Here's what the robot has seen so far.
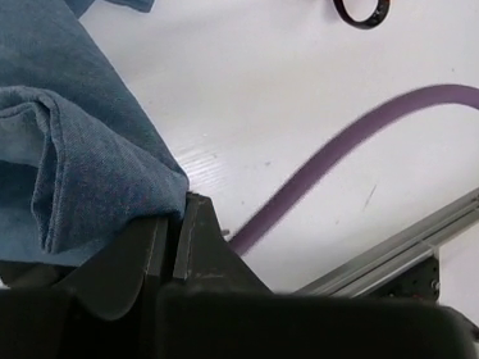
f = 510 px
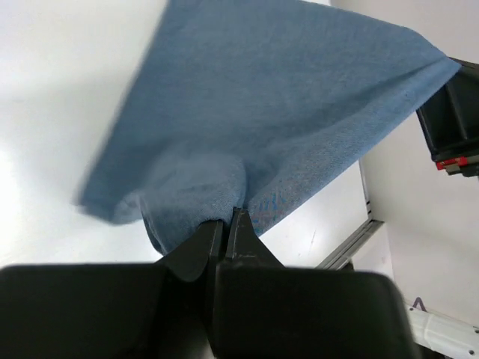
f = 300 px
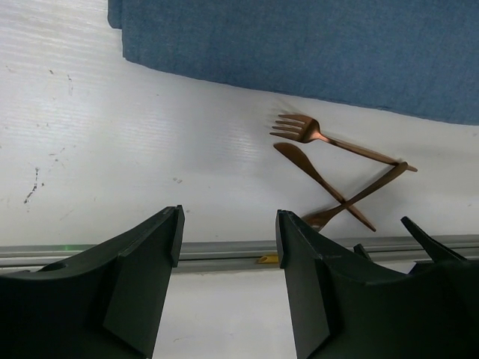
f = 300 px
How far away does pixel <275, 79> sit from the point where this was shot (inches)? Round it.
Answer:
9 in.
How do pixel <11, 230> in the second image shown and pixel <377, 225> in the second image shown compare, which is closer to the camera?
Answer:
Pixel <11, 230> in the second image shown.
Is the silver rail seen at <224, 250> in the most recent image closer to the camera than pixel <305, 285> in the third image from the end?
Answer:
Yes.
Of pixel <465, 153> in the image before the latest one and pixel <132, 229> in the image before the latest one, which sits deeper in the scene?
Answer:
Pixel <132, 229> in the image before the latest one.
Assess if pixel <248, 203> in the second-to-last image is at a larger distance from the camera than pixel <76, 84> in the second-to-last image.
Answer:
No.
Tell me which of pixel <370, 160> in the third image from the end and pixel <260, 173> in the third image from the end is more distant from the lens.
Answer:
Pixel <370, 160> in the third image from the end.
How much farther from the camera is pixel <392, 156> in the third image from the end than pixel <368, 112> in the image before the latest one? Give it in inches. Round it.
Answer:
17 in.
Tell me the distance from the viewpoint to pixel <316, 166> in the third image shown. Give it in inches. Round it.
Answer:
12 in.
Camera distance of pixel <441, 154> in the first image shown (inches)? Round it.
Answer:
26 in.
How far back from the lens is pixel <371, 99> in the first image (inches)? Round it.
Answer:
23 in.
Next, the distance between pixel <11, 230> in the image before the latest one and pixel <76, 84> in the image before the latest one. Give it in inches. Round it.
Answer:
7 in.
